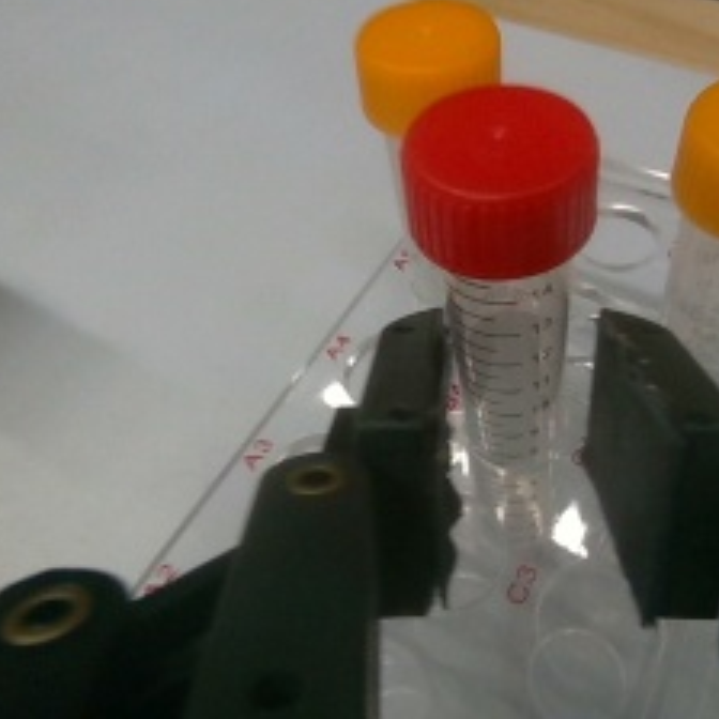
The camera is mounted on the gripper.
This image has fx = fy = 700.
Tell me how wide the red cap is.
1.7 cm
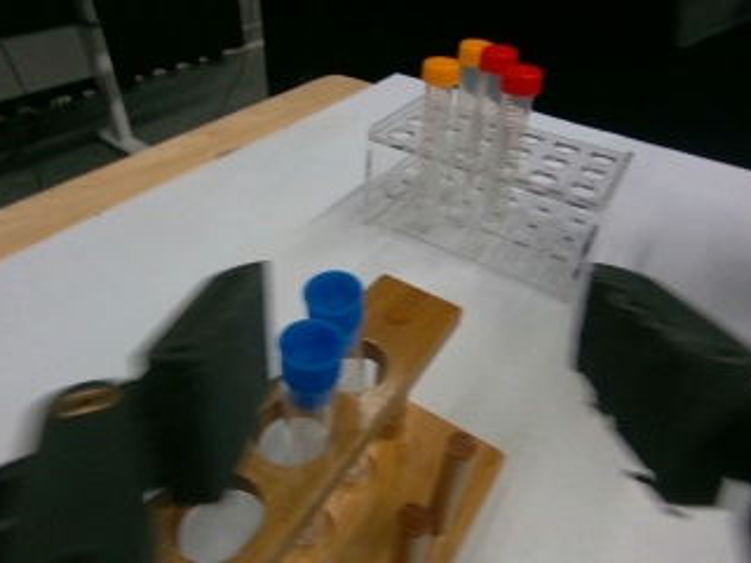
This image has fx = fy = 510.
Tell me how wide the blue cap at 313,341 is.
1.4 cm
